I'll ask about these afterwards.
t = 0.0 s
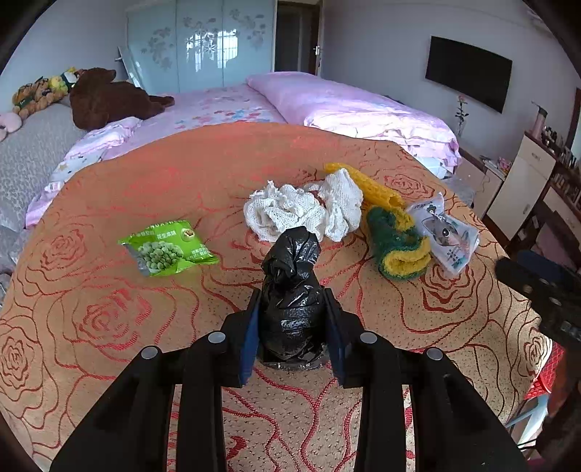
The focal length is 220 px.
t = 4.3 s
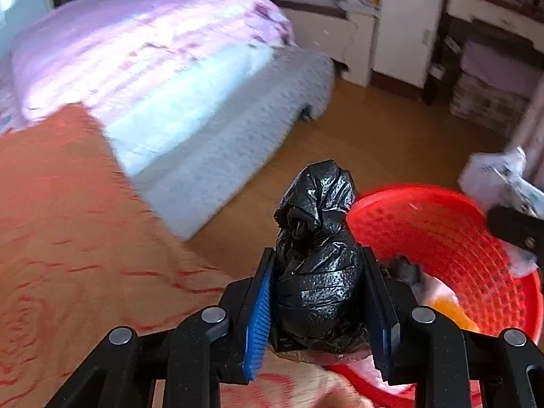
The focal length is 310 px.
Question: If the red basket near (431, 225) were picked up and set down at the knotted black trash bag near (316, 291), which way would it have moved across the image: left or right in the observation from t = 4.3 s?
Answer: left

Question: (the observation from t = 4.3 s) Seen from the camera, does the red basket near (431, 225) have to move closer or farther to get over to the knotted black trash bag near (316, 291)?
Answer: closer

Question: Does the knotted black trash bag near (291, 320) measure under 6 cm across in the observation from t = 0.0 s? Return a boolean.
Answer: true

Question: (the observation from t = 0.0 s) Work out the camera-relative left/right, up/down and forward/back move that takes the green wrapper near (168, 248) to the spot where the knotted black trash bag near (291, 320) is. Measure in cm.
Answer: right by 8.2 cm, then down by 3.0 cm, then back by 3.9 cm

